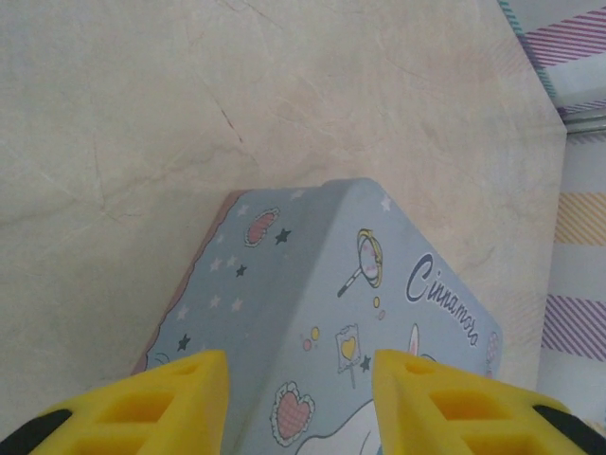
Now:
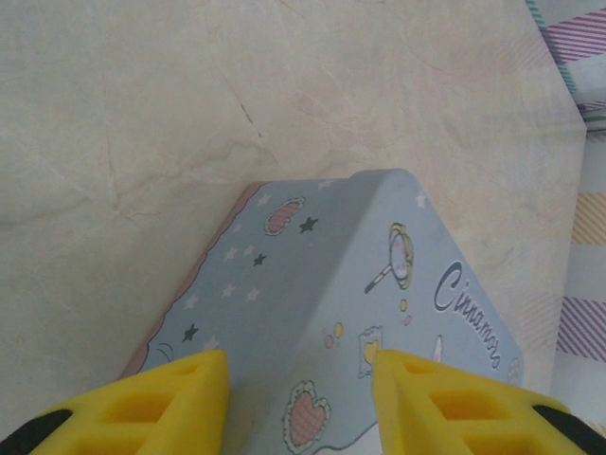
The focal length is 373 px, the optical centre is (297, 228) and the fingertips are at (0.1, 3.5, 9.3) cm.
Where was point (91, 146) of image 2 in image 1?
[78, 151]
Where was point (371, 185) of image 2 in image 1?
[337, 196]
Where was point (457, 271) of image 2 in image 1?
[428, 263]
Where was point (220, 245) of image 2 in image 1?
[205, 256]
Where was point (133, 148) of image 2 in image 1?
[119, 152]
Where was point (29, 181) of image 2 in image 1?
[20, 184]
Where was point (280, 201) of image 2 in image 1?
[258, 212]
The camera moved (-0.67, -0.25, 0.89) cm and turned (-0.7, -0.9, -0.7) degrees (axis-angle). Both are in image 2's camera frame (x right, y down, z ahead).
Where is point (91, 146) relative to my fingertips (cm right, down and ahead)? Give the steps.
Match in image 1: (78, 151)
Lens distortion: small
Corrected for the turn = (78, 151) rotated by (0.7, 0.9, 0.7) degrees = (86, 144)
Disparity in x = 86 - 91 = -5 px, too small to triangulate
Estimated depth ~ 12.5 cm
Right of the camera = (x - centre x) * depth / focal length = (91 - 297) * 12.5 / 373 = -6.9 cm
Down from the camera = (y - centre y) * depth / focal length = (146 - 228) * 12.5 / 373 = -2.7 cm
From the fingertips = (right, down, depth) - fingertips = (-6.9, -2.7, 12.5) - (0.1, 3.5, 9.3) = (-7.0, -6.2, 3.2) cm
Would closing now pinch that exact spot? no
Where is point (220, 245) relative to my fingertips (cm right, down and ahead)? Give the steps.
Match in image 1: (205, 256)
Lens distortion: small
Corrected for the turn = (205, 256) rotated by (0.7, 0.9, 0.7) degrees = (211, 250)
Disparity in x = 211 - 220 = -9 px, too small to triangulate
Estimated depth ~ 15.0 cm
Right of the camera = (x - centre x) * depth / focal length = (220 - 297) * 15.0 / 373 = -3.1 cm
Down from the camera = (y - centre y) * depth / focal length = (245 - 228) * 15.0 / 373 = 0.7 cm
From the fingertips = (right, down, depth) - fingertips = (-3.1, 0.7, 15.0) - (0.1, 3.5, 9.3) = (-3.2, -2.8, 5.7) cm
Would closing now pinch that exact spot? no
